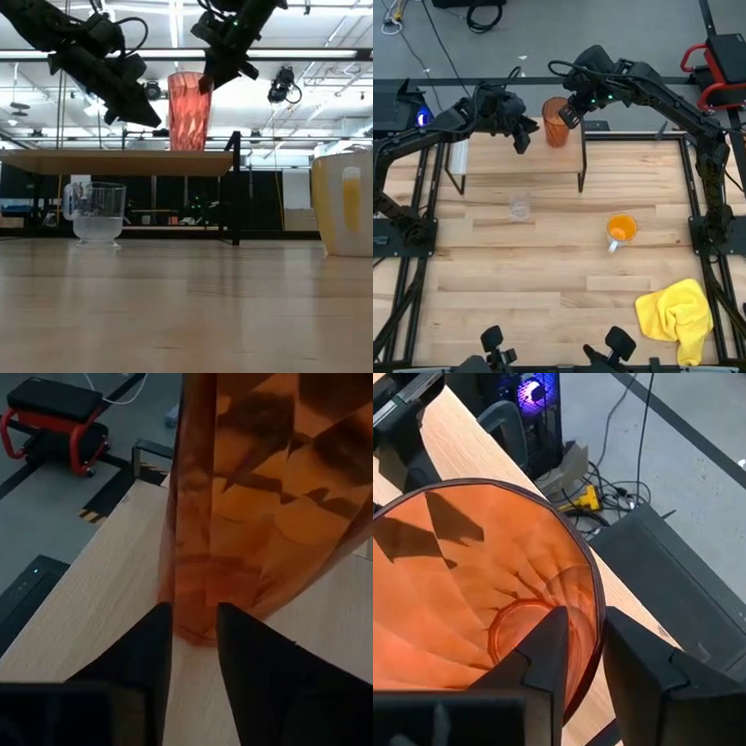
Query: fingertips—the tumbler @ (271, 488) distance (inches)?
Result: 1.9
